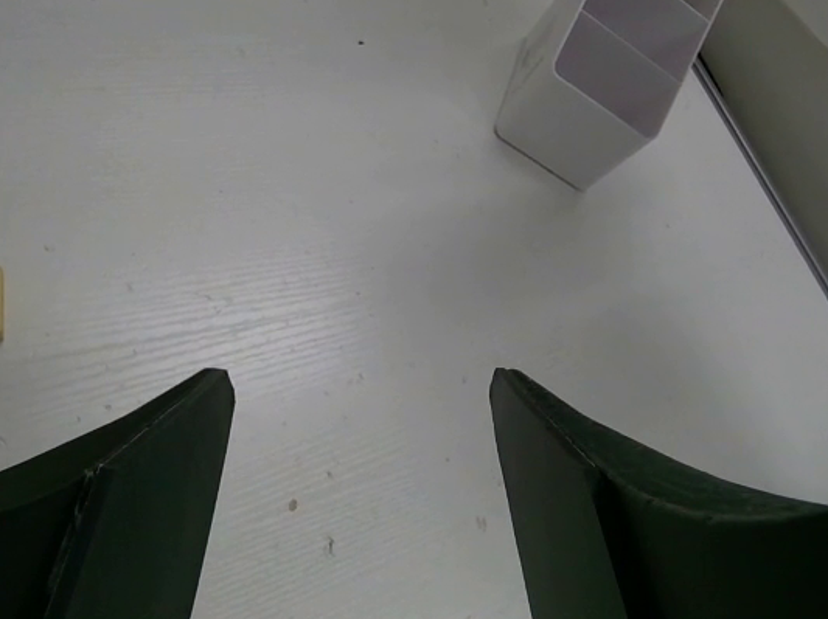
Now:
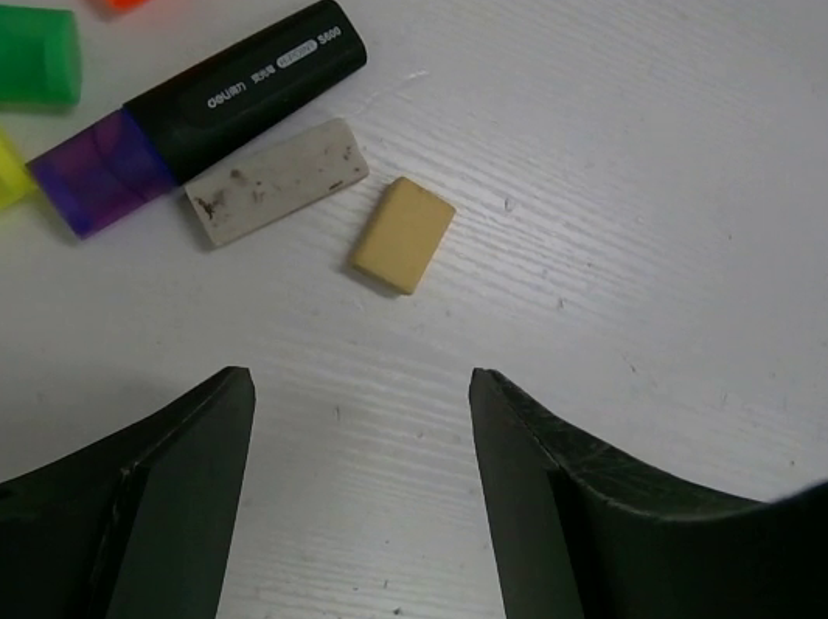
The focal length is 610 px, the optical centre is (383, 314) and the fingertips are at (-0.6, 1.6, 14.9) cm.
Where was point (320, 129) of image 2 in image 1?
out of view
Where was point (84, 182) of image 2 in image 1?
out of view
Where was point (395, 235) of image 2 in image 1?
out of view
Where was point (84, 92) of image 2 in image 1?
out of view
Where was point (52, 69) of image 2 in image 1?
out of view
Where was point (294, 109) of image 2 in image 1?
out of view
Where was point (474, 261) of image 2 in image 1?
[41, 292]
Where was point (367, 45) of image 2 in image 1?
out of view
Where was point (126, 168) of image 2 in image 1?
out of view
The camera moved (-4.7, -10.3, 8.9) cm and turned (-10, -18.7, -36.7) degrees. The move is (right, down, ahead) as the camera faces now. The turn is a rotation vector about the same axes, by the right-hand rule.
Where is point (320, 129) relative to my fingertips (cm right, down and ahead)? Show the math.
Same point in image 1: out of view, so can't triangulate
Estimated depth ≈ 18.7 cm
Right of the camera = (x - centre x) × depth / focal length = (320 - 383) × 18.7 / 610 = -1.9 cm
Down from the camera = (y - centre y) × depth / focal length = (129 - 314) × 18.7 / 610 = -5.7 cm
From the fingertips = (right, down, depth) - fingertips = (-1.9, -5.7, 18.7) - (-0.6, 1.6, 14.9) = (-1.3, -7.3, 3.8) cm
If I closed now, would that point be between the fingertips? no
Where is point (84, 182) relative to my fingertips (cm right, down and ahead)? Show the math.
Same point in image 1: out of view, so can't triangulate
Estimated depth ≈ 16.6 cm
Right of the camera = (x - centre x) × depth / focal length = (84 - 383) × 16.6 / 610 = -8.1 cm
Down from the camera = (y - centre y) × depth / focal length = (182 - 314) × 16.6 / 610 = -3.6 cm
From the fingertips = (right, down, depth) - fingertips = (-8.1, -3.6, 16.6) - (-0.6, 1.6, 14.9) = (-7.5, -5.2, 1.7) cm
If I closed now, would that point be between the fingertips? no
